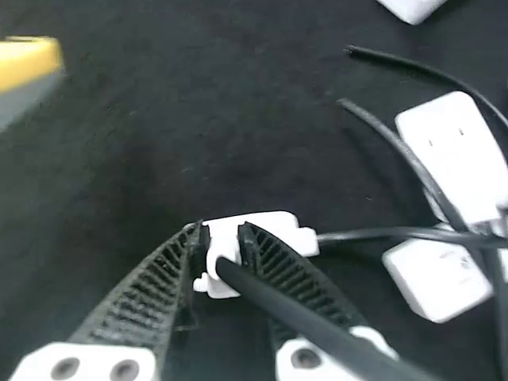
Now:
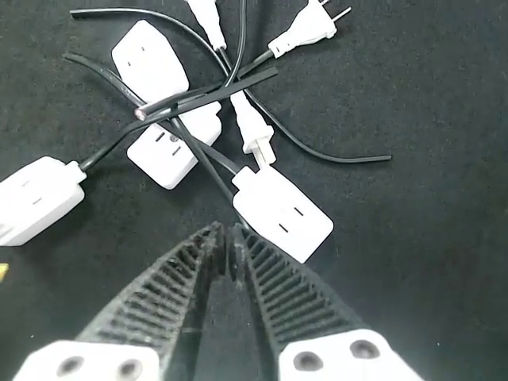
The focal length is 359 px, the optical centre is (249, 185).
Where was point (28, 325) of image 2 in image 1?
out of view
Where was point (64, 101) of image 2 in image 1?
[311, 151]
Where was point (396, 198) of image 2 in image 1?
out of view
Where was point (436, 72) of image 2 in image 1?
out of view
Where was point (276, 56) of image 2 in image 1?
out of view
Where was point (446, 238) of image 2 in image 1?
out of view
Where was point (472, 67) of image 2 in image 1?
out of view
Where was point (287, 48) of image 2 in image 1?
out of view
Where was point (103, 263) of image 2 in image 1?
hidden
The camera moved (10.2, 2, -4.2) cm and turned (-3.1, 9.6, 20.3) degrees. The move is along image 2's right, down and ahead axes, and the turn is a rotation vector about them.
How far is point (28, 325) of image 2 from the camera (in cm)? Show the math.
Same point in image 1: out of view, so can't triangulate
Depth ≈ 19.8 cm
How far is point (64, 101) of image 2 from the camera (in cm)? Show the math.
Same point in image 1: (311, 151)
Lens distortion: small
Without the rotation = (311, 151) rotated by (3.1, -9.6, -20.3) degrees = (233, 123)
Parallax in x = 233 − 64 = 169 px
Pixels from centre = 233 − 249 = -16 px
Depth = (focal length × move right − pixels from centre × move ahead) / parallax = (359 × 10.2 − (-16) × (-4.2)) / 169 = (3661.8 − 67.2) / 169 = 3594.6 / 169 = 21.3 cm
